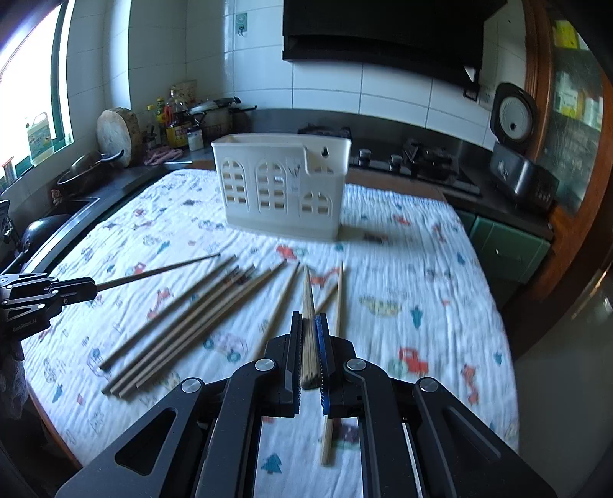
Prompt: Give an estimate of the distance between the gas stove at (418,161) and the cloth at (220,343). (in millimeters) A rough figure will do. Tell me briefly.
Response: approx 861 mm

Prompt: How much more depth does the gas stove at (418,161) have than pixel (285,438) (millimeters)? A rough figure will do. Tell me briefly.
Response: Estimated 594 mm.

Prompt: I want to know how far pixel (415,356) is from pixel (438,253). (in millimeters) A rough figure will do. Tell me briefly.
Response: Around 202 mm, point to point.

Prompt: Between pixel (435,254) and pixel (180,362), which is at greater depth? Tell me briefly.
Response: It would be pixel (435,254).

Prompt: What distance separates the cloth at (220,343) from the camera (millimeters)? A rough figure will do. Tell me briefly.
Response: Close to 221 mm.

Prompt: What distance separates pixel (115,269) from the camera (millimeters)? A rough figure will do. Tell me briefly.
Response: It's roughly 296 mm from the lens.

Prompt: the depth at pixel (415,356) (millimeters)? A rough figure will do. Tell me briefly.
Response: I'd estimate 212 mm.

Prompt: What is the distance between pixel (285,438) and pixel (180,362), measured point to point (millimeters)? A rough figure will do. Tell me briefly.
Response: Estimated: 127 mm.

